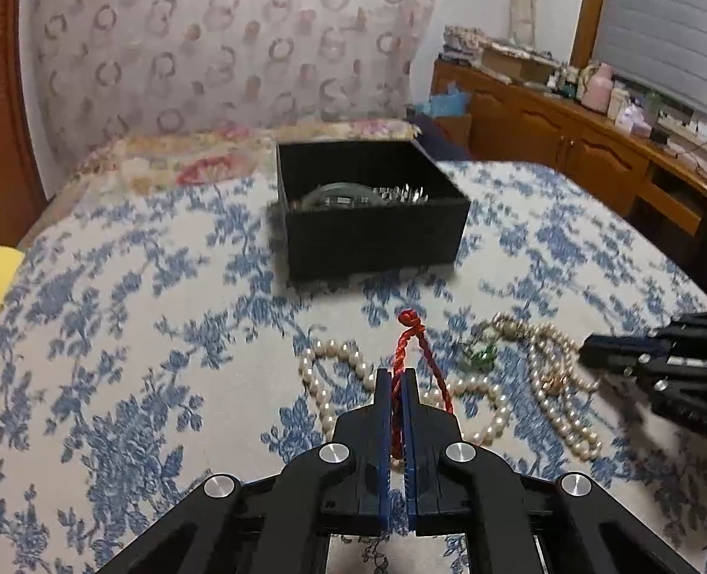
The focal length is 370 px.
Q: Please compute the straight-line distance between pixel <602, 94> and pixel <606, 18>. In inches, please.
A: About 22.8in.
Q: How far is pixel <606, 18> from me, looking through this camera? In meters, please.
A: About 1.213m.
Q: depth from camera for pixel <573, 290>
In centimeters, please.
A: About 26.8cm.
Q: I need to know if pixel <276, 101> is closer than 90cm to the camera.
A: No.
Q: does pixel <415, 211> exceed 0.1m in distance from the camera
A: Yes.
